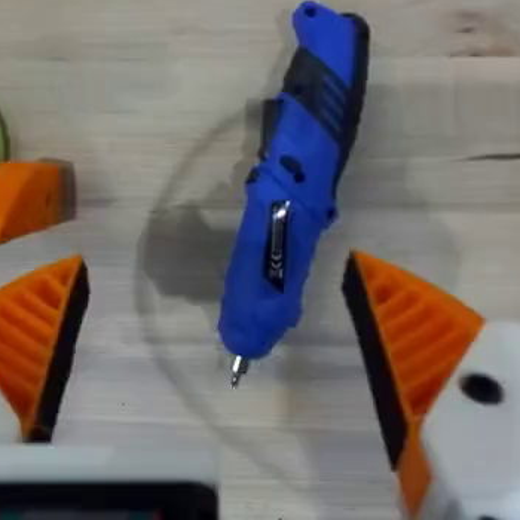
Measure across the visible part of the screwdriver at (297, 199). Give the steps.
Real size ~ 5.4 cm
Edge pixels: (246, 186), (336, 209)
Size in the image = sqrt((336 - 246)**2 + (209 - 186)**2) = 93 px
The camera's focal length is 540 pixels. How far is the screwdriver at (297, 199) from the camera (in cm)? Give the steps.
Depth = focal length * real size / size in the image = 540 * 5.4 / 93 = 31.4 cm
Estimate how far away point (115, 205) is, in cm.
34.9
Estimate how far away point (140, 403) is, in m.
0.369
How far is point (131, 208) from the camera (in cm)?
34.9
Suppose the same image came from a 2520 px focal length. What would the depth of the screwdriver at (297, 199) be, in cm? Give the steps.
Depth = focal length * real size / size in the image = 2520 * 5.4 / 93 = 146.3 cm
